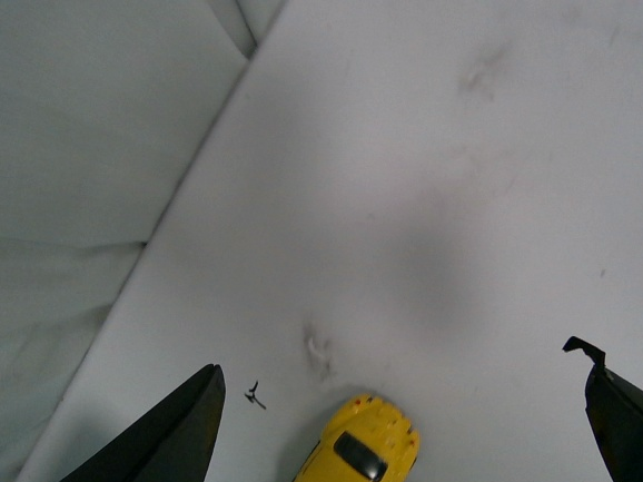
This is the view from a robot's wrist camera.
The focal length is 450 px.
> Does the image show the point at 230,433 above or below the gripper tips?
Below.
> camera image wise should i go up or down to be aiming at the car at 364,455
Down.
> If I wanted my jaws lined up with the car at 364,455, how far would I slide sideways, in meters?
0.005 m to the left.
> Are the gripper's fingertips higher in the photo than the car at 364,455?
Yes.
